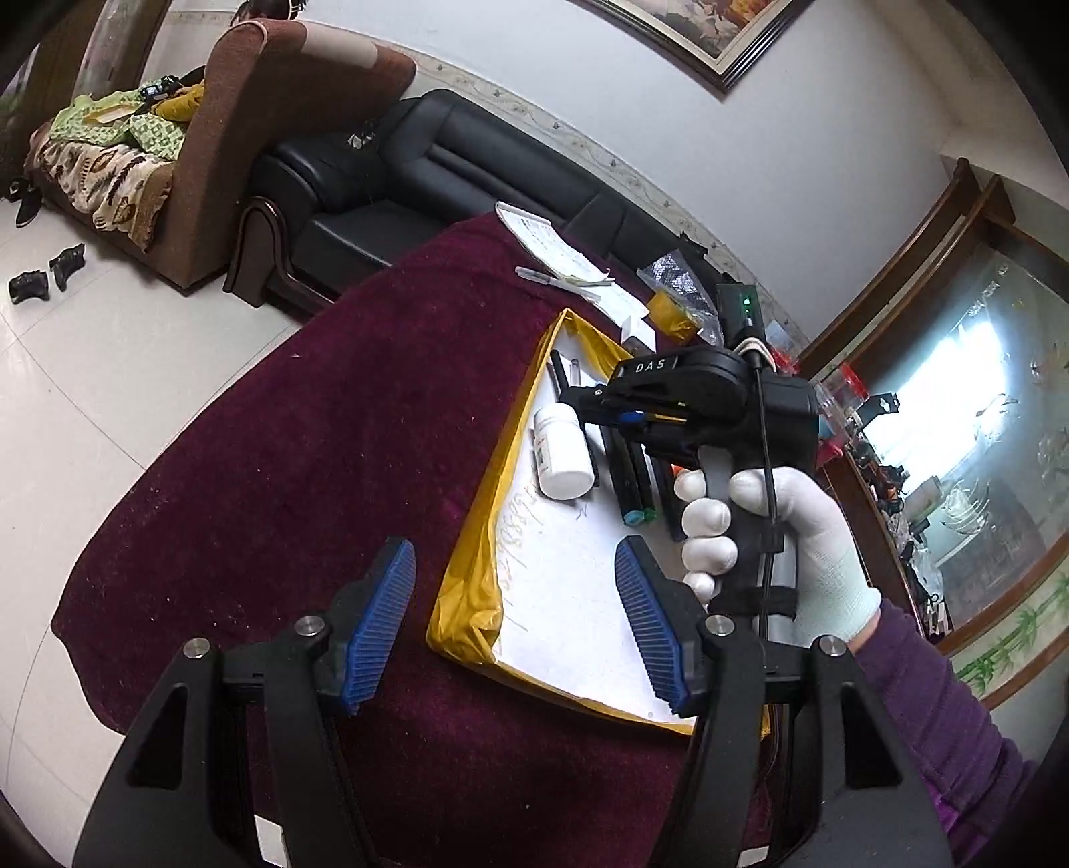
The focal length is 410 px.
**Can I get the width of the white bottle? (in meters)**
0.034 m

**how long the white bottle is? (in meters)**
0.062 m

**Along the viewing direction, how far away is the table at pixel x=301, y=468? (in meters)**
0.165 m

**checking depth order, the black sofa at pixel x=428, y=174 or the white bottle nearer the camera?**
the white bottle

